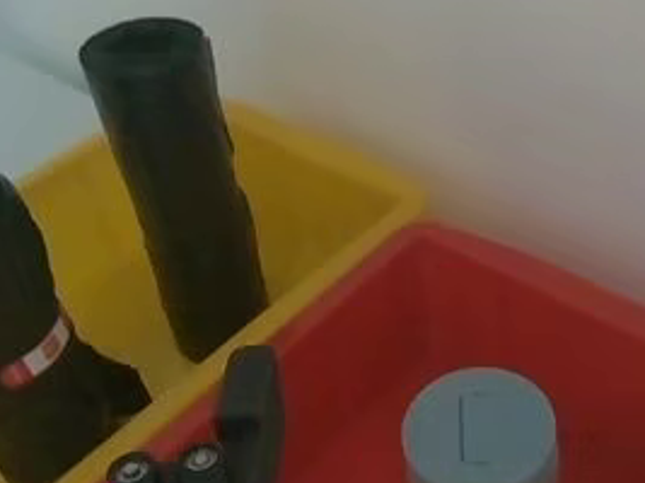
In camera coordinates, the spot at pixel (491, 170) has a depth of 0.431 m.
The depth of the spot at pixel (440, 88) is 0.426 m.
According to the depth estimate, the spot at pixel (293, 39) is 0.490 m from the camera.
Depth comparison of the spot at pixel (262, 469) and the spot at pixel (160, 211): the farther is the spot at pixel (160, 211).
